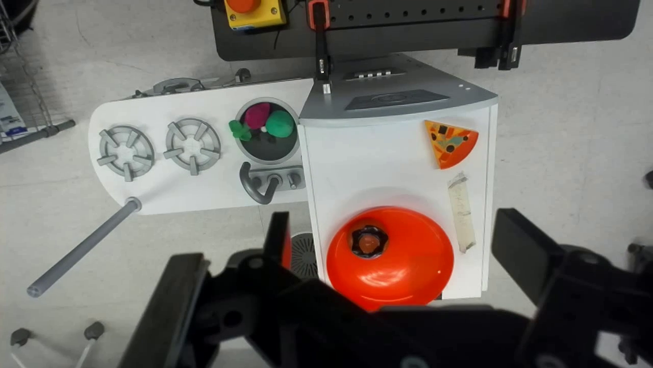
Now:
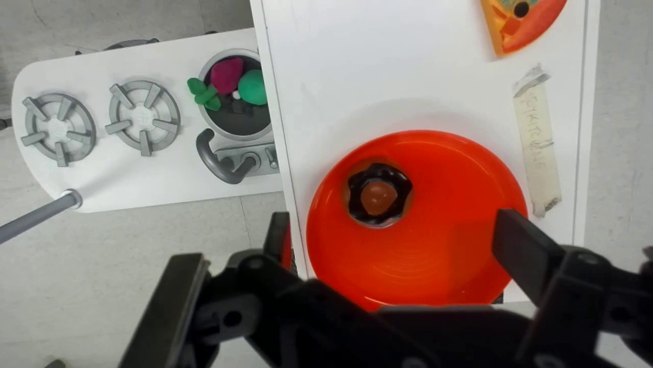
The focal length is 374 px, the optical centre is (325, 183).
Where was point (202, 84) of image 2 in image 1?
[239, 123]
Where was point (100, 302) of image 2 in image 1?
[134, 276]
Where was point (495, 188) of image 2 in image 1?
[436, 239]
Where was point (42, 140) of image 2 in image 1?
[112, 161]
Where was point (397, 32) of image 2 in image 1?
[382, 152]
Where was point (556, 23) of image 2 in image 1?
[471, 152]
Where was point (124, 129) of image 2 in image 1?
[177, 154]
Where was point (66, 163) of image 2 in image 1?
[131, 179]
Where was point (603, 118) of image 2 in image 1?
[562, 135]
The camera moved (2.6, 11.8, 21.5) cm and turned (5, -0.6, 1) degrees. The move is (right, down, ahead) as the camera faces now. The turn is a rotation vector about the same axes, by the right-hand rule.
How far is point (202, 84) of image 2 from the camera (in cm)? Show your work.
Same point in image 1: (239, 123)
Lens distortion: small
Corrected for the turn = (239, 123) rotated by (-5, 0.6, -1) degrees = (243, 158)
Disparity in y = 158 − 84 = 74 px
Pixels from centre = 158 − 183 = -25 px
Depth = (focal length × move down − pixels from centre × move ahead) / disparity = (374 × 11.8 − (-25) × 21.5) / 74 = (4413.2 − (-537.5)) / 74 = 4950.7 / 74 = 66.9 cm
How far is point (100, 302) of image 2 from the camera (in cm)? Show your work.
Same point in image 1: (134, 276)
Lens distortion: small
Corrected for the turn = (134, 276) rotated by (-5, 0.6, -1) degrees = (136, 314)
Disparity in x = 136 − 100 = 36 px
Pixels from centre = 136 − 325 = -189 px
Depth = (focal length × move right − pixels from centre × move ahead) / disparity = (374 × 2.6 − (-189) × 21.5) / 36 = (972.4 − (-4063.5)) / 36 = 5035.9 / 36 = 139.9 cm
